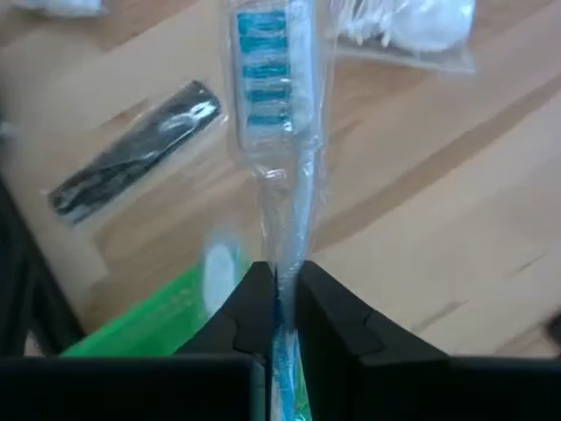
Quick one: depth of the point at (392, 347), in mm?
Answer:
61 millimeters
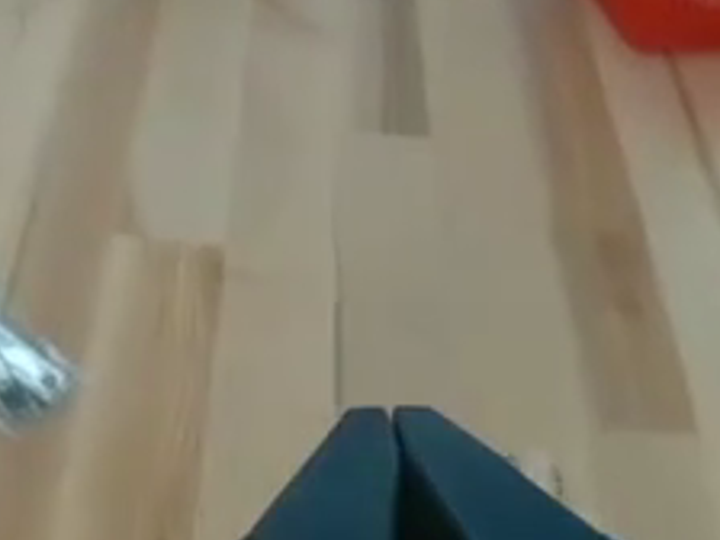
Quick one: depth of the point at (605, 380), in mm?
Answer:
393 millimeters
